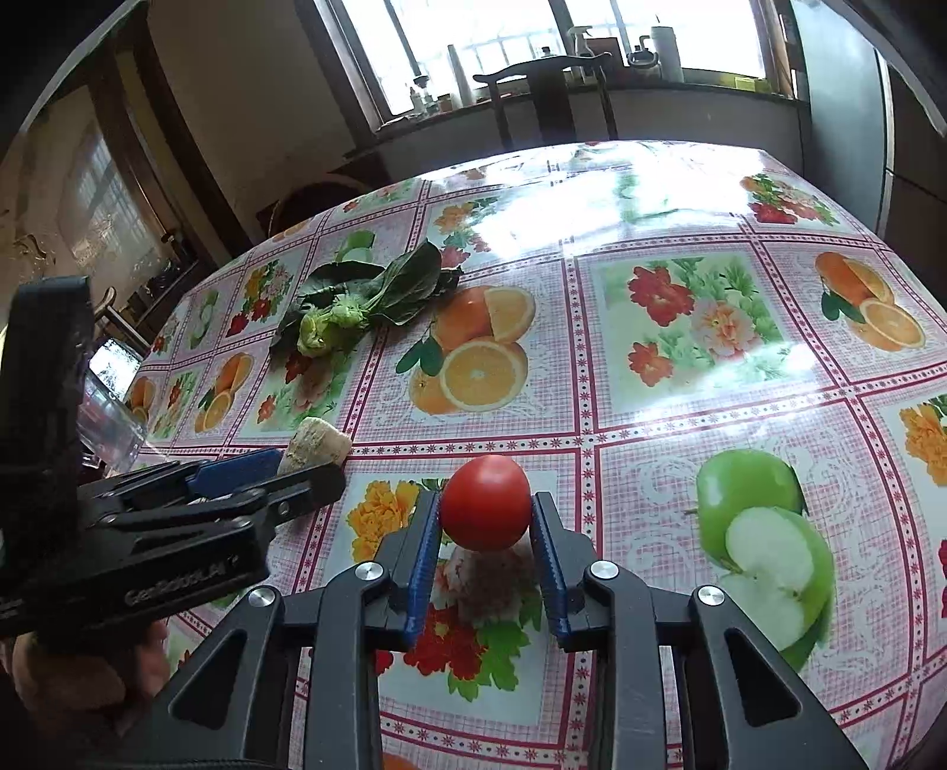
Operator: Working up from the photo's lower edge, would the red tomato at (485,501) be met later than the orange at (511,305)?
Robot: No
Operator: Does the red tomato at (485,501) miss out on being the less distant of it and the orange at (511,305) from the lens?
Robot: No
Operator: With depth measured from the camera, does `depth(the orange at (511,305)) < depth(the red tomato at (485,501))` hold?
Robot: No
